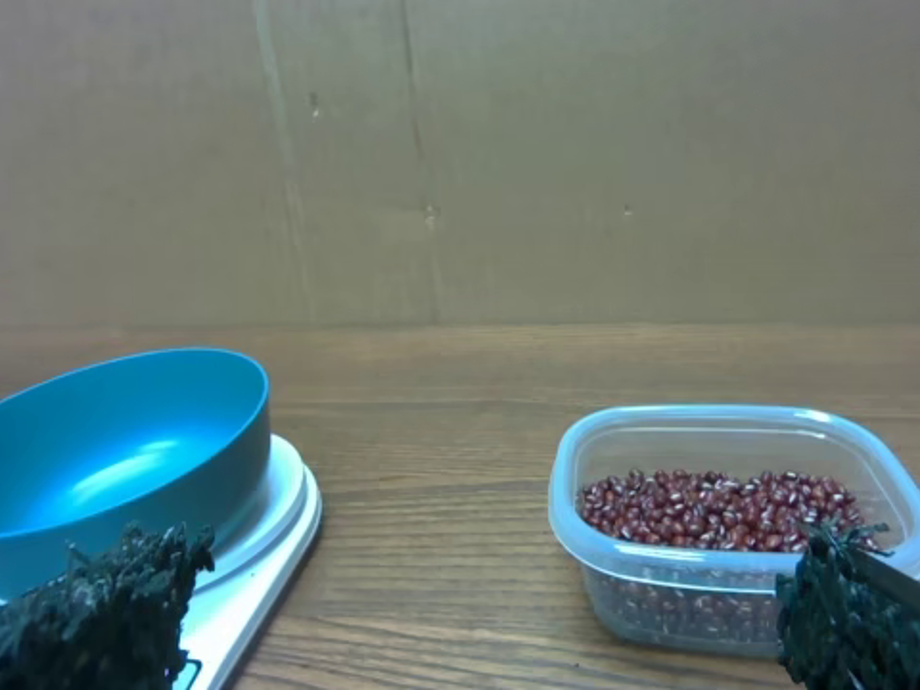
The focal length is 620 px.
Q1. What forward distance along the gripper's axis separates the fingertips from the bowl seen at (125, 443)?
A1. 24.9 cm

Q2. How far should the hand move laterally to line up with the bowl seen at (125, 443)?
A2. left 23.3 cm

Q3. How far apart are the jaw tips and the scale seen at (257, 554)?
A3. 27.5 cm

